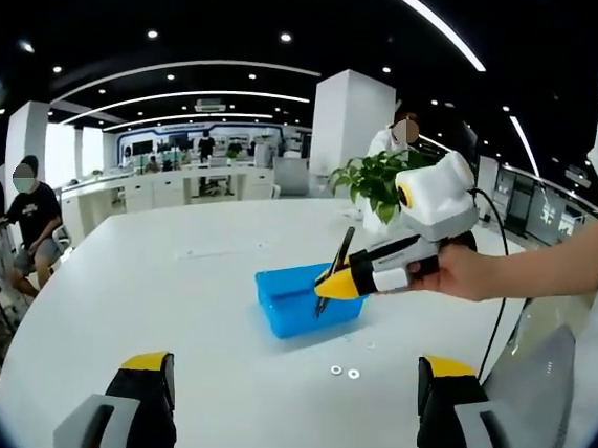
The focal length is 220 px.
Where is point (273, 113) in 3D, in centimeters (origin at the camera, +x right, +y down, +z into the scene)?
(-65.5, -296.5, 535.4)

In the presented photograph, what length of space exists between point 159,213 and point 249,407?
94.6cm

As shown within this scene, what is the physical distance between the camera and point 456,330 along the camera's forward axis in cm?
31.4

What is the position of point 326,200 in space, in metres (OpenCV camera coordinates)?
(0.157, -0.137, 1.266)

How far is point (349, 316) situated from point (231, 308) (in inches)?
8.14

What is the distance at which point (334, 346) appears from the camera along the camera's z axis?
0.956 feet

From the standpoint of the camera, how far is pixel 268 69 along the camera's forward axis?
3334 mm

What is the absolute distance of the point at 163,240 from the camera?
60.6cm

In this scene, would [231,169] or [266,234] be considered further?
[231,169]

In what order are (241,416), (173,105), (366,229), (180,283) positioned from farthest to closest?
1. (173,105)
2. (366,229)
3. (180,283)
4. (241,416)

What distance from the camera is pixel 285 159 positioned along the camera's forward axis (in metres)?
2.638

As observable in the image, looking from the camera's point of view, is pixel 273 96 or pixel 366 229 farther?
pixel 273 96

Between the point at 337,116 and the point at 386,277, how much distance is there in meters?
3.310

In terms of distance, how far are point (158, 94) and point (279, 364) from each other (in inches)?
205.71

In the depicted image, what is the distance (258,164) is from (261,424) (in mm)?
3294

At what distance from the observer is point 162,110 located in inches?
174.73

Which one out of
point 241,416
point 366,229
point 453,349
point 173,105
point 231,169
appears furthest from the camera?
point 173,105

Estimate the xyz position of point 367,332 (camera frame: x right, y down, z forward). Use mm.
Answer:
(114, 177, 322)

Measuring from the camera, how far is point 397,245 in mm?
224

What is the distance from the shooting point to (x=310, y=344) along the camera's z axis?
0.964 ft

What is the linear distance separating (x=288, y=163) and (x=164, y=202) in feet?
5.175

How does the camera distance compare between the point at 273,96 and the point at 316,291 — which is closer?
the point at 316,291

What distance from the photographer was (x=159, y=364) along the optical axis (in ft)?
0.231
